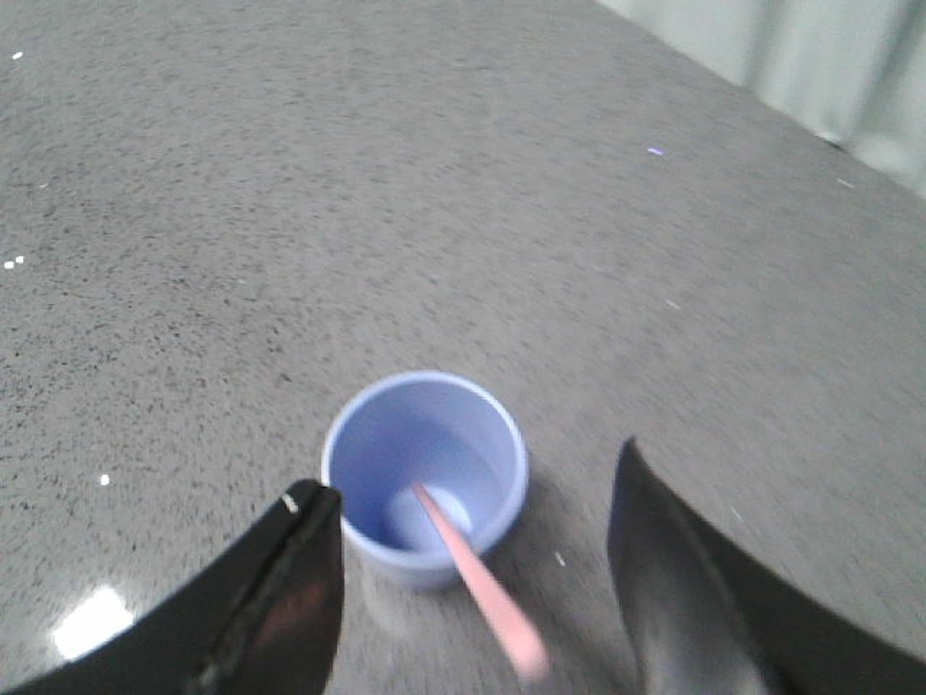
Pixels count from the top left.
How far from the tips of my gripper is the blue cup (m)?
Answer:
0.205 m
